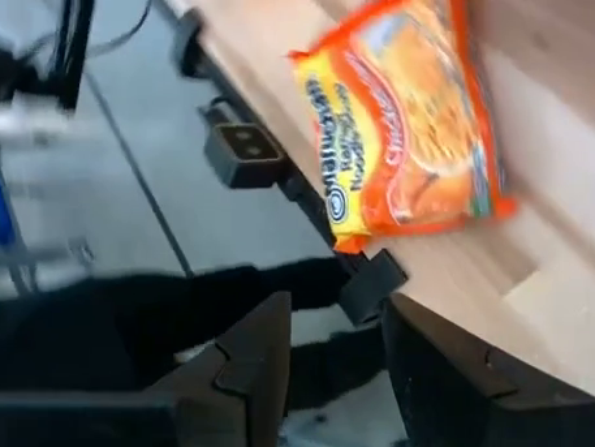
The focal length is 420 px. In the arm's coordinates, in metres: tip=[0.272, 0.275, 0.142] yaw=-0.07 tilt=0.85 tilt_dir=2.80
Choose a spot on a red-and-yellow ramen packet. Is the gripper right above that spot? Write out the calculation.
Red-and-yellow ramen packet: pixel (386, 73)
Spot straight below the gripper: (542, 242)
Error right in the picture ≈ -0.068 m
Error up in the picture ≈ 0.084 m
Picture right, in the arm's axes = (cos(yaw), sin(yaw)) = (cos(-0.07), sin(-0.07)) = (0.998, -0.070)
Picture up, in the arm's axes = (-sin(yaw), cos(yaw)) = (0.070, 0.998)
Move = error right × picture right + error up × picture up = -0.068 × (0.998, -0.070) + 0.084 × (0.070, 0.998) = (-0.062, 0.089) m
New position = tip + move = (0.272, 0.275) + (-0.062, 0.089) = (0.210, 0.364) m
Length of the move = √((-0.062)² + 0.089²) = 0.108 m
Lined up (within 0.02 m)? 0.108 ≥ 0.02, so no
